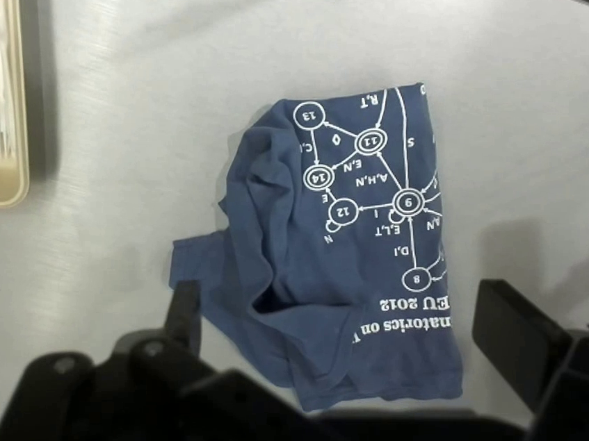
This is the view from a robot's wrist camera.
Let's figure out how wide the shirt at x=304, y=258 is. (in centimeters)
Answer:
26.4
Give the depth of the shirt at x=304, y=258 relative to the camera. (in centimeters)
Answer:
48.0
